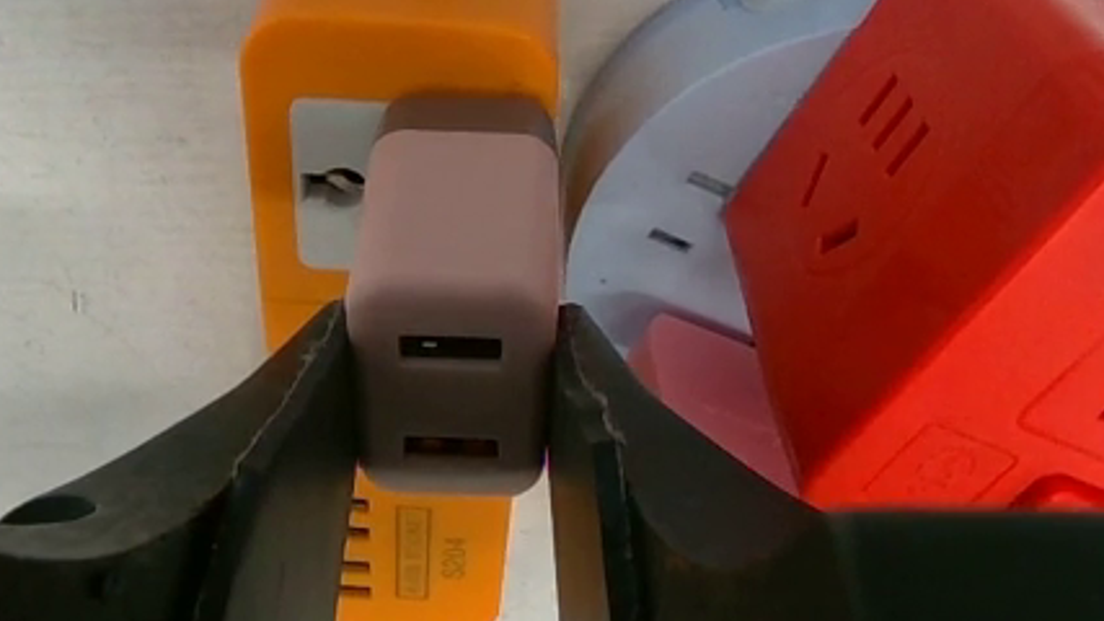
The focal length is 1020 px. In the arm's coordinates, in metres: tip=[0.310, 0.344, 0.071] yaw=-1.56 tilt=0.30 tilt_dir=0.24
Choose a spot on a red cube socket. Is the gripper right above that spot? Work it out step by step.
Red cube socket: pixel (1030, 228)
Spot straight below the gripper: (456, 329)
Offset right in the picture ~ 0.060 m
Offset up in the picture ~ 0.042 m
Picture right, in the arm's axes = (cos(yaw), sin(yaw)) = (cos(-1.56), sin(-1.56)) = (0.011, -1.000)
Picture up, in the arm's axes = (-sin(yaw), cos(yaw)) = (1.000, 0.011)
Move = offset right * picture right + offset up * picture up = 0.060 * (0.011, -1.000) + 0.042 * (1.000, 0.011) = (0.043, -0.060) m
Goal = tip + move = (0.310, 0.344) + (0.043, -0.060) = (0.353, 0.284) m
Length of the move = sqrt(0.043**2 + (-0.060)**2) = 0.074 m
Lined up (within 0.02 m)? 0.074 >= 0.02, so no
